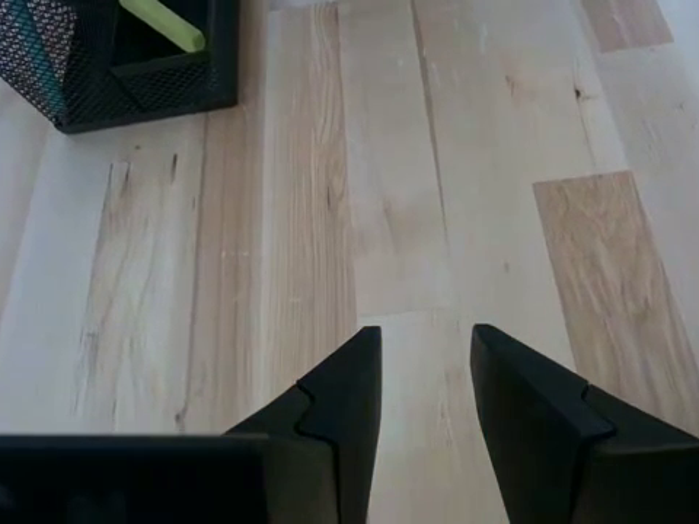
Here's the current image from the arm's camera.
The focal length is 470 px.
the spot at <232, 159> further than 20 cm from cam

Yes.

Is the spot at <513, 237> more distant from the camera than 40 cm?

No.

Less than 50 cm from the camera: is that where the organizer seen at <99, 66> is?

Yes.

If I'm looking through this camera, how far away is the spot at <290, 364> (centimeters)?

20.6

